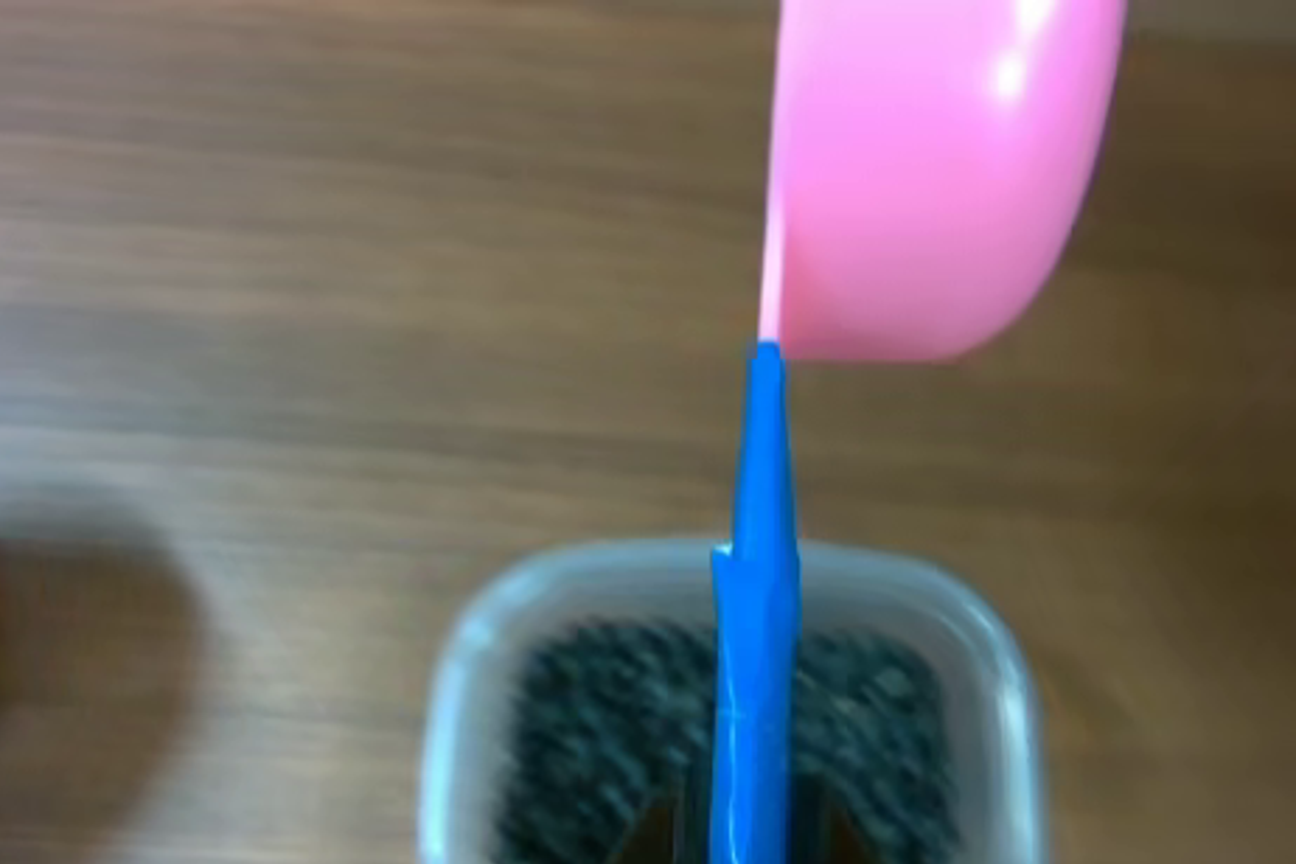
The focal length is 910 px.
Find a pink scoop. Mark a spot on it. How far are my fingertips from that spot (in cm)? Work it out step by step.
Where the fingertips would meet: at (745, 837), depth ≈ 9.5 cm
Pink scoop: at (941, 93), depth ≈ 10.6 cm
Forward = object depth - fingertip depth = 10.6 - 9.5 = 1.1 cm
Right of the fingertips ≈ 2.3 cm
Down from the fingertips ≈ -8.3 cm
Straight-line distance = √(forward² + right² + down²) = √(1.1² + 2.3² + (-8.3)²) = 8.7 cm
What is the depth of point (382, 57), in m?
0.403
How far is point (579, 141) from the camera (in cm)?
39.4
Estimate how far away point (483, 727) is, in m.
0.245
